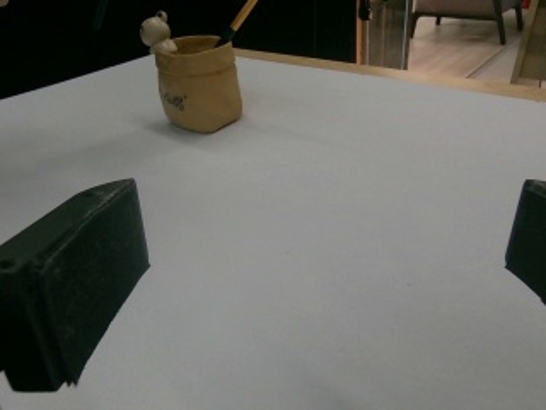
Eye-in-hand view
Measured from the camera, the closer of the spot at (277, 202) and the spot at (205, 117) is the spot at (277, 202).
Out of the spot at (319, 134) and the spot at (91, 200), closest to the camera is the spot at (91, 200).
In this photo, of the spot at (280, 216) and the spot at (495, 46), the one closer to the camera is the spot at (280, 216).
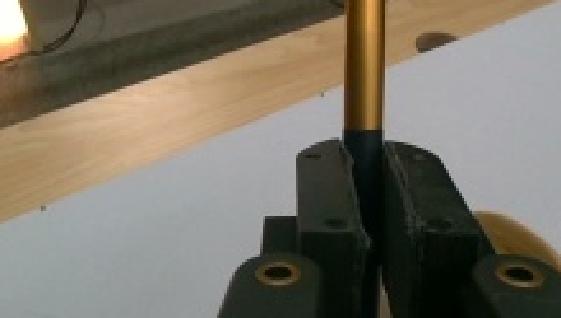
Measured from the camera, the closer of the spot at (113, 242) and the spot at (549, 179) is the spot at (113, 242).
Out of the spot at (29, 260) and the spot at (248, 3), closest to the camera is the spot at (29, 260).
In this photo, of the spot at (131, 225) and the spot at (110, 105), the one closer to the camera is the spot at (131, 225).
